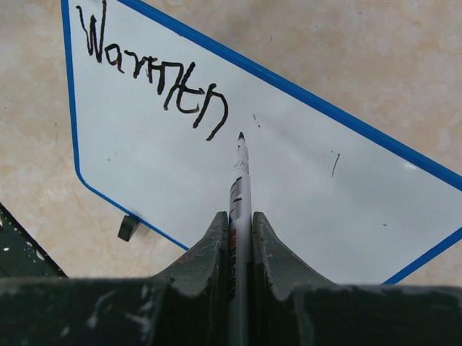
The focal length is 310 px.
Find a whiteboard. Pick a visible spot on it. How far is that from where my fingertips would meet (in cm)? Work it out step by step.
Where the fingertips would meet: pixel (243, 218), depth ~ 14.9 cm
Whiteboard: pixel (367, 207), depth ~ 21.4 cm
Forward = object depth - fingertip depth = 21.4 - 14.9 = 6.5 cm
Right of the fingertips ~ 8.3 cm
Down from the fingertips ~ 0.1 cm
Straight-line distance = sqrt(forward**2 + right**2 + down**2) = sqrt(6.5**2 + 8.3**2 + 0.1**2) = 10.5 cm
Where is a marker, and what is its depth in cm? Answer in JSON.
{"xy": [240, 209], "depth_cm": 13.1}
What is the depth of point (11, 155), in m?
0.362
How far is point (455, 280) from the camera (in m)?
0.342
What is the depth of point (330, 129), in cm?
19.2
